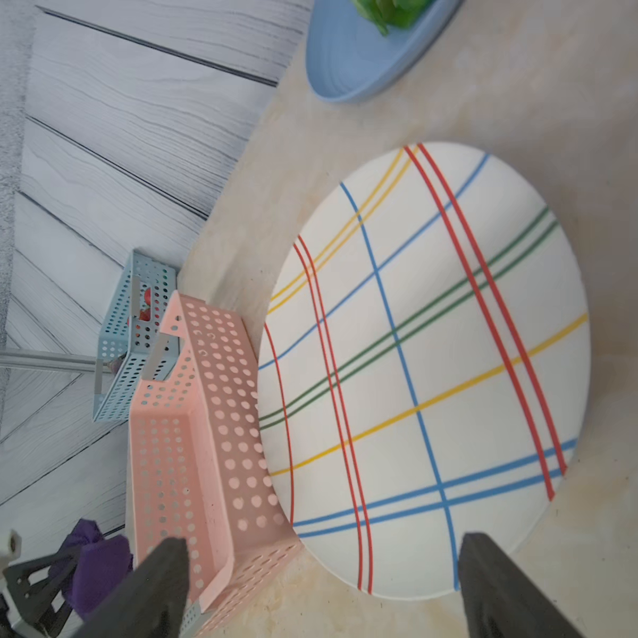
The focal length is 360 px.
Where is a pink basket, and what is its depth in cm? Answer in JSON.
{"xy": [203, 497], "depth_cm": 43.8}
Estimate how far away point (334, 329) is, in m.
0.285
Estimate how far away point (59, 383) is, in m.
0.813
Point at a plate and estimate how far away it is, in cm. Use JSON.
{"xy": [434, 435], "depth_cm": 20.7}
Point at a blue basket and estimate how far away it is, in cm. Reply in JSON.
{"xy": [140, 333], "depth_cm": 56.7}
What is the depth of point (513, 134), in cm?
19.5
